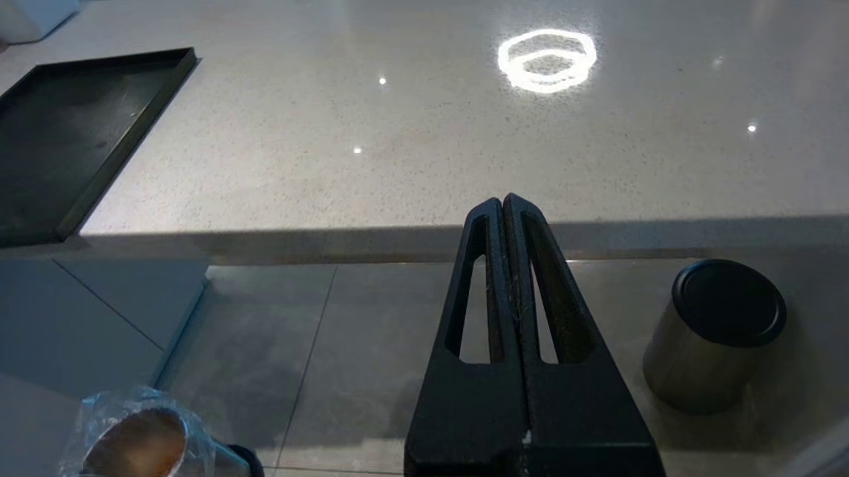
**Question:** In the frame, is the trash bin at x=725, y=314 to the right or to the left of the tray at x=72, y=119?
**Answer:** right

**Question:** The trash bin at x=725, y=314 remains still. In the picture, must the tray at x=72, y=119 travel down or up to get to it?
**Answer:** down

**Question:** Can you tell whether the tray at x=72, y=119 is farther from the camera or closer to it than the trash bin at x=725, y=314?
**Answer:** closer

